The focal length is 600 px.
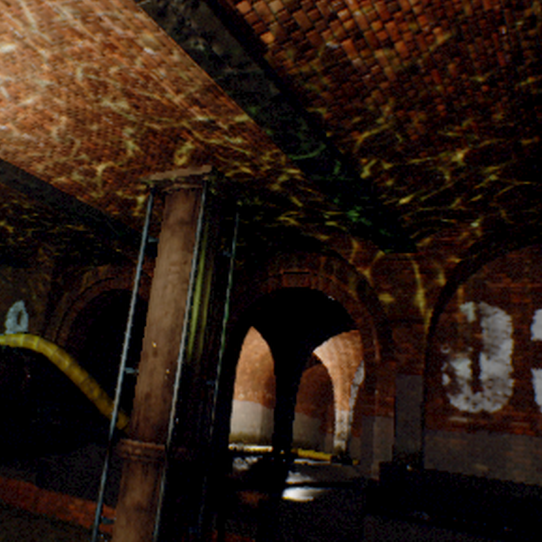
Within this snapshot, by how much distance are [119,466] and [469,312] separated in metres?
7.00

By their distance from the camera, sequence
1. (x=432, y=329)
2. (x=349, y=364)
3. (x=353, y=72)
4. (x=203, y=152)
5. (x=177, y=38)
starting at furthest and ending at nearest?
(x=349, y=364)
(x=432, y=329)
(x=203, y=152)
(x=353, y=72)
(x=177, y=38)

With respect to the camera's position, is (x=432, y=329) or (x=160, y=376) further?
(x=432, y=329)

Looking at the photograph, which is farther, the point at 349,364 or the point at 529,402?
the point at 349,364

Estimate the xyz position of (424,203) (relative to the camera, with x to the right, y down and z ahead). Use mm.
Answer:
(2283, -1066, 9521)

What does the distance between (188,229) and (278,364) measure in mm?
9614

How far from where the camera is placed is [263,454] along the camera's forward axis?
63.9ft

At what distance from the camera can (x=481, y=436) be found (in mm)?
10830

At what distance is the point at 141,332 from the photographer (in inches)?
757

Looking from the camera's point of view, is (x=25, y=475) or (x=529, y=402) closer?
(x=529, y=402)

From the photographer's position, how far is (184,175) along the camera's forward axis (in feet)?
31.1

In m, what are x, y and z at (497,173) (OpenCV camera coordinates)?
(3.08, -1.39, 8.76)

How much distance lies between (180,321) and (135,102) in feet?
11.1

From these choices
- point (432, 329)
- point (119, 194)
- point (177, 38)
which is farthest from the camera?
point (432, 329)

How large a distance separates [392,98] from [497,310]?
5732 mm

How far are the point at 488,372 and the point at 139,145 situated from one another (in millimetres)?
7104

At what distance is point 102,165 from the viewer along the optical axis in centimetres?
942

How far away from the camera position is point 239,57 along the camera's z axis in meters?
5.71

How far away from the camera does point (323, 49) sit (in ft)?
19.5

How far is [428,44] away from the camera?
6.05 meters

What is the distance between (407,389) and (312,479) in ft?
20.7

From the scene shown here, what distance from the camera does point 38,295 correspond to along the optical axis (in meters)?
15.8

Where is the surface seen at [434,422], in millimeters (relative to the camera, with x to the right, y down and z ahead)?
(2786, 2639, 11194)
